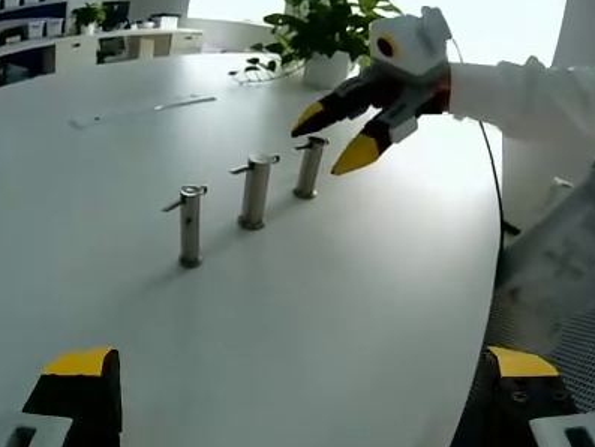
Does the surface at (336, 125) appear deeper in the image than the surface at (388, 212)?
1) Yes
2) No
1

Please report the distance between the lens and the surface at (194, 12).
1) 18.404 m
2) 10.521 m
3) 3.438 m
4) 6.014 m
3

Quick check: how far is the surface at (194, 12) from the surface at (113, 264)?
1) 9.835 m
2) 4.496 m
2

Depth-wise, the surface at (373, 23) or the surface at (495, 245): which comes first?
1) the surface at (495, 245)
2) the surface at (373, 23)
2

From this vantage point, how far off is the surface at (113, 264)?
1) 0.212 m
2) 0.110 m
1

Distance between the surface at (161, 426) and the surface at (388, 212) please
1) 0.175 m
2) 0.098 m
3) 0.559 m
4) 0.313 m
4

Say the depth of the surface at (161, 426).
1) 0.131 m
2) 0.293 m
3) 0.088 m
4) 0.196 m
1

